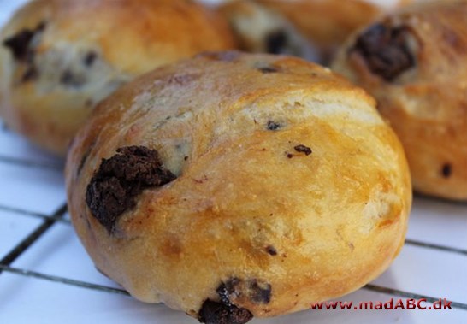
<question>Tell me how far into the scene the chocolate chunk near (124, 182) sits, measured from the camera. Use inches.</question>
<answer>From the lens, the chocolate chunk near (124, 182) is about 8.5 in away.</answer>
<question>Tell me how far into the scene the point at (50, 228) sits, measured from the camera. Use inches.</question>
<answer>From the lens, the point at (50, 228) is about 10.6 in away.</answer>
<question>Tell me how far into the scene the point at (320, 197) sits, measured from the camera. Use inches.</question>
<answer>From the lens, the point at (320, 197) is about 8.4 in away.</answer>
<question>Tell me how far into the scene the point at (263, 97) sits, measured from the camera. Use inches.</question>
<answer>From the lens, the point at (263, 97) is about 8.9 in away.</answer>
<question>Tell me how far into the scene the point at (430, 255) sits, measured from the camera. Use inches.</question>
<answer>From the lens, the point at (430, 255) is about 10.0 in away.</answer>
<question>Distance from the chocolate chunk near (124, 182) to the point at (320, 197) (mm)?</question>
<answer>The distance of the point at (320, 197) from the chocolate chunk near (124, 182) is about 47 mm.</answer>
